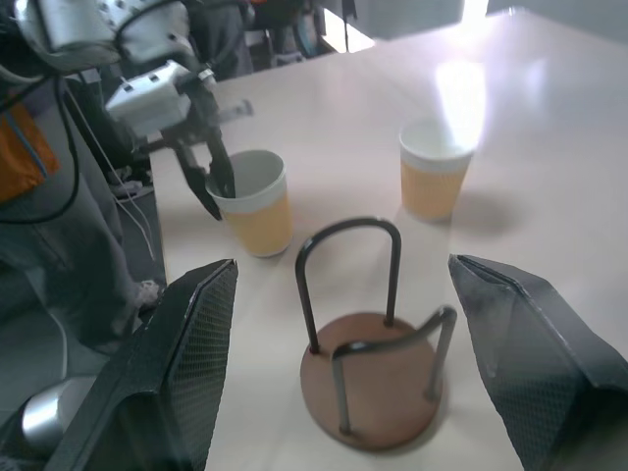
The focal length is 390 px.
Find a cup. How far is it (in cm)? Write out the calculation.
Pixel: (258, 215)
Edges: (243, 152), (256, 256)
Apparent span = √((256 − 243)² + (256 − 152)²) = 105 px
Real span ≈ 9.9 cm
Distance from the camera = focal length × real span / apparent span = 390 × 9.9 / 105 = 36.8 cm
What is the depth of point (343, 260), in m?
0.368
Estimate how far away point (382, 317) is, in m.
0.309
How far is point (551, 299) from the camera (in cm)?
7.1
